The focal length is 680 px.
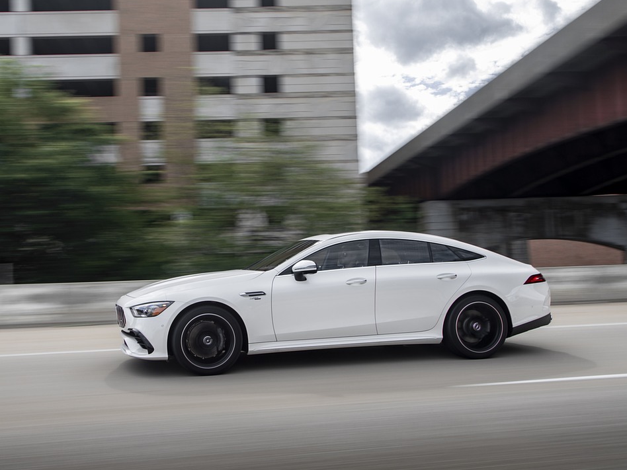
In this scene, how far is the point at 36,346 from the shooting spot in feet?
29.8

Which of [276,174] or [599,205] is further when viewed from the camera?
[599,205]

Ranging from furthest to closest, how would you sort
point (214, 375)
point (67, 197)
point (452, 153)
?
1. point (452, 153)
2. point (67, 197)
3. point (214, 375)

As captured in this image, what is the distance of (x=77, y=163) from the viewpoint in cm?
1645

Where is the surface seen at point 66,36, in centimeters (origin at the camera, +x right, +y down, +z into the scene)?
(-1424, -1148, 3931)

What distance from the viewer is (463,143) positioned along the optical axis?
23699mm

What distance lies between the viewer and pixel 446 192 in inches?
1064

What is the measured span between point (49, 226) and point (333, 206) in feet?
23.2

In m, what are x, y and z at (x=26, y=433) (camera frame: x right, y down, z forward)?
(-2.07, 1.43, 4.89)

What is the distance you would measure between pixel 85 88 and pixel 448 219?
970 inches

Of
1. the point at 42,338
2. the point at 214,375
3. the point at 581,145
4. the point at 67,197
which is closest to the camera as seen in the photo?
the point at 214,375

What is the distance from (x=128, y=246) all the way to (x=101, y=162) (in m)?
2.23

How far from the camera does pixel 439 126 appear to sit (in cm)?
2283

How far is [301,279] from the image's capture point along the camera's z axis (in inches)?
263

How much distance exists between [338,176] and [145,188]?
5094mm

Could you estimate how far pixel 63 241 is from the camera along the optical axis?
667 inches

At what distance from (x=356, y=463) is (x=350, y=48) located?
114 ft

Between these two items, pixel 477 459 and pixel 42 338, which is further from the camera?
pixel 42 338

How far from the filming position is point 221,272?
7239mm

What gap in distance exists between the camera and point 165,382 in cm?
636

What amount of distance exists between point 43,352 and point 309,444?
515 centimetres

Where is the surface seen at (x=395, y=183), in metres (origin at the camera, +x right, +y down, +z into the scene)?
(4.09, -2.56, 33.74)

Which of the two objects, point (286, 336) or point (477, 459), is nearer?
point (477, 459)
